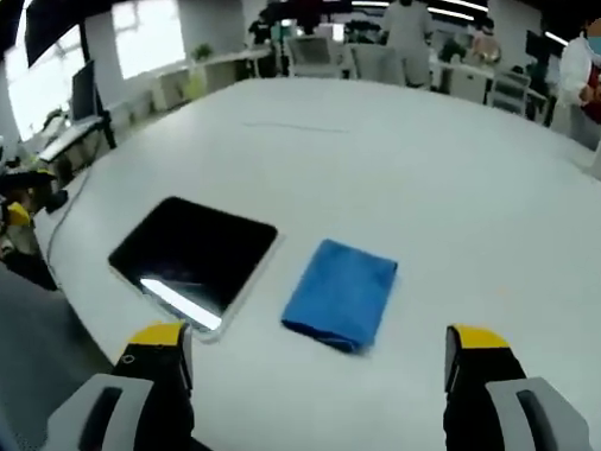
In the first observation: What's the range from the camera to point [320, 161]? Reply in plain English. About 17.2 inches from the camera.
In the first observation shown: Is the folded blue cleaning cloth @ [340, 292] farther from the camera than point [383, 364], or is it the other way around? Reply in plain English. It would be the folded blue cleaning cloth @ [340, 292].
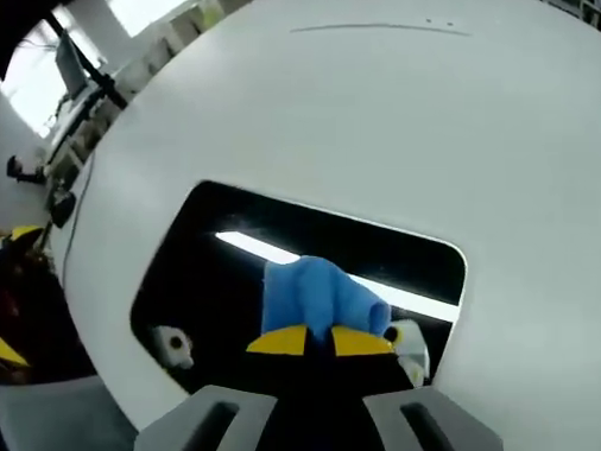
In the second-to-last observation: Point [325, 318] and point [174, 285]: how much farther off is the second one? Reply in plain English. 1.9 inches farther.
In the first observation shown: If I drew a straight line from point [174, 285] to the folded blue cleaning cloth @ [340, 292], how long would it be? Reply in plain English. Somewhere around 7.3 inches.
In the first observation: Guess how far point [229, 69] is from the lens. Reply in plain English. Estimated at 141.2 inches.
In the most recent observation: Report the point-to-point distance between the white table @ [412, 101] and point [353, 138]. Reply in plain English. Approximately 2.8 inches.
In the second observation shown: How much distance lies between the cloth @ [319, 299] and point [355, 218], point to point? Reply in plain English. About 2.3 inches, straight-line.
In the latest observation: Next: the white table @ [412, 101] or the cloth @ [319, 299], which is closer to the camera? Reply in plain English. Should be the cloth.
